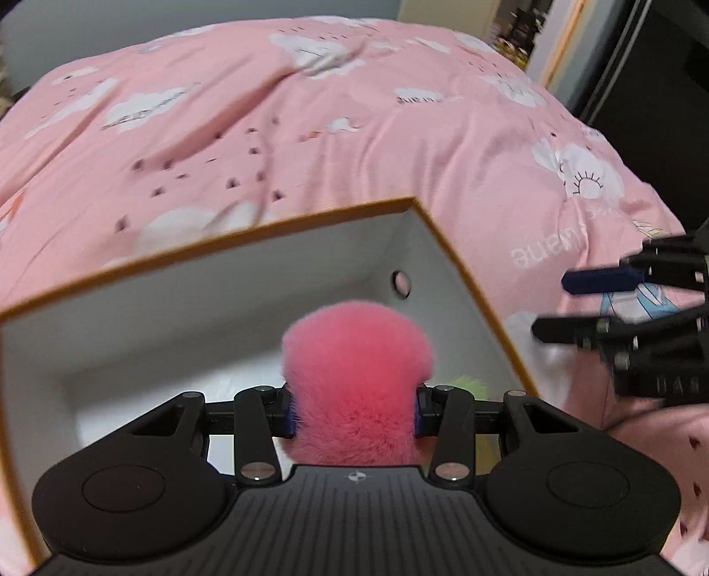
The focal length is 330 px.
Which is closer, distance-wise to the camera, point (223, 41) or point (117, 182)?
point (117, 182)

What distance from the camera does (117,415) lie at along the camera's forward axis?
0.196 meters

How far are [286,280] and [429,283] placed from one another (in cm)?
10.3

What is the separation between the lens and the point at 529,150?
1.118 ft

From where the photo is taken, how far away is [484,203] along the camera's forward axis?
0.272 meters

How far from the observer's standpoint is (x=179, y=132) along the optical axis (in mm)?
337

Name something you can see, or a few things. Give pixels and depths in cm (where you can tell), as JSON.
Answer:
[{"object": "doorway", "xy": [554, 39]}, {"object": "pink fluffy plush", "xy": [356, 367], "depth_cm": 11.0}, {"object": "green tuft", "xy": [469, 386]}]

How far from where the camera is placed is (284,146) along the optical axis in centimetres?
37.2

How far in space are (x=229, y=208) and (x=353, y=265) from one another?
136mm

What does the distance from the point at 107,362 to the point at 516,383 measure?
0.298 metres

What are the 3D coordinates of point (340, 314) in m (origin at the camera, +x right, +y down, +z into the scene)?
(-0.006, 0.007, 0.126)

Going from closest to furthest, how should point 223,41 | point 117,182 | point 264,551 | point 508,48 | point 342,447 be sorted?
point 264,551
point 342,447
point 117,182
point 223,41
point 508,48

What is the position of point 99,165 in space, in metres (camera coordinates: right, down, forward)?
(-0.324, -0.166, 0.301)

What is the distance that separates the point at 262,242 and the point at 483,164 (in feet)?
0.779

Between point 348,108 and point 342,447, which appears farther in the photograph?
point 348,108

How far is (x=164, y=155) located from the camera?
0.306 metres

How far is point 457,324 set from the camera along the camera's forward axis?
221 millimetres

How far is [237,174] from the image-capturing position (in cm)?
31.4
